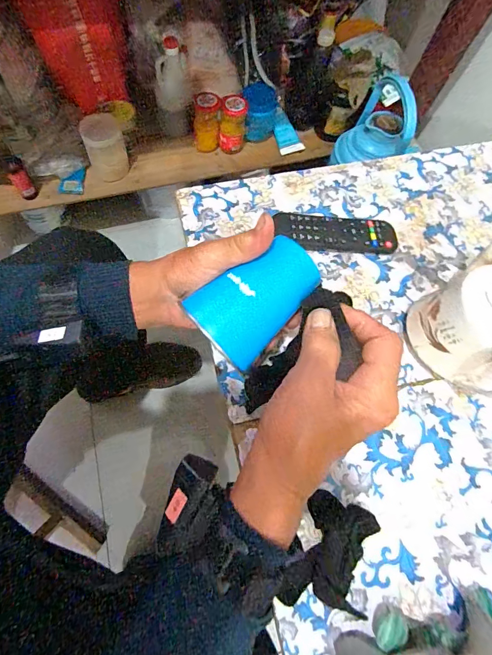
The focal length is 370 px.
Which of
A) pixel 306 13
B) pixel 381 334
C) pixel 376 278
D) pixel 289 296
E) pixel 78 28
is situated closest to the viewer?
pixel 381 334

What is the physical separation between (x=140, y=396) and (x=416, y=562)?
651 millimetres

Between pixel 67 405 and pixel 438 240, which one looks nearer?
pixel 438 240

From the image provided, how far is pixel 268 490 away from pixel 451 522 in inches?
7.85

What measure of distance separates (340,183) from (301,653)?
0.484m

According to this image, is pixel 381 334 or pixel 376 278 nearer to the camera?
pixel 381 334

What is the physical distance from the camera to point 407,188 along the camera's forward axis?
1.646 feet

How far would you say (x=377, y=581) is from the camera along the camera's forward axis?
351mm

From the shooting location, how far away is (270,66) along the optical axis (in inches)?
35.51

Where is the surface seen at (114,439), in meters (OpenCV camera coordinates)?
(-0.307, 0.242, 0.846)

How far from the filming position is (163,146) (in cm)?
84.1

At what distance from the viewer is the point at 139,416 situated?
868 mm

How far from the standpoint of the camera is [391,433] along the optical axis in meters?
0.391

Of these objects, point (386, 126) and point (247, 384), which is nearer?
point (247, 384)

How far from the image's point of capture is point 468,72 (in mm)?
803

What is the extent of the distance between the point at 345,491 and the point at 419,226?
328 millimetres

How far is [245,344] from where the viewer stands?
1.026 ft

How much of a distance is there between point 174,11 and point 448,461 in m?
0.970

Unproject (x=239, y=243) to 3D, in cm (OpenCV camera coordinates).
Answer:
(-0.8, -7.0, 28.5)

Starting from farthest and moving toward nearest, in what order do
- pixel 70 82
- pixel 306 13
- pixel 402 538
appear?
pixel 306 13
pixel 70 82
pixel 402 538

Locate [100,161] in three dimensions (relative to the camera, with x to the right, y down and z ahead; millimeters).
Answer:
(-340, -388, 772)

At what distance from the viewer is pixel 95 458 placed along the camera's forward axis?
2.706 ft

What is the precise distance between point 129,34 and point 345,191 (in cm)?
65.6
